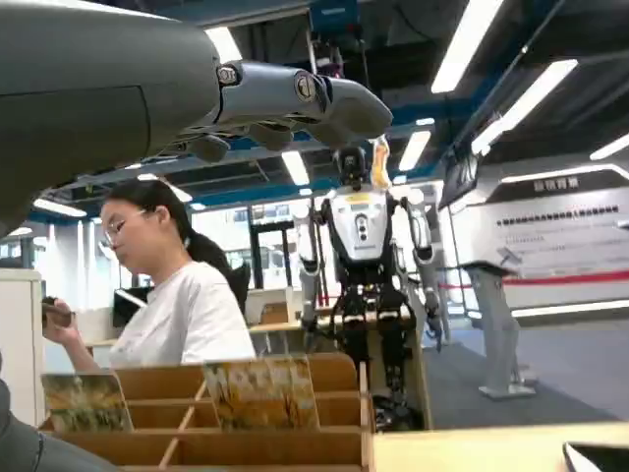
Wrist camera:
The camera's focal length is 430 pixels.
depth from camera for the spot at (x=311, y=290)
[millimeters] approx. 1666 millimetres
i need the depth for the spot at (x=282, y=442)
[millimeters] approx. 205 millimetres
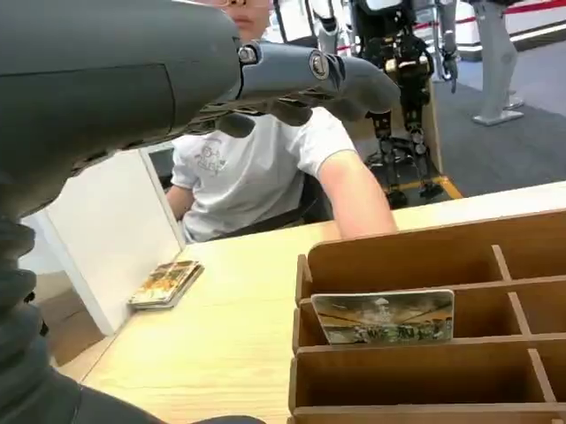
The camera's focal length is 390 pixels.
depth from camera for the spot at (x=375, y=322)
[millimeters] approx. 147 millimetres
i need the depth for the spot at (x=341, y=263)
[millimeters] approx. 199 millimetres
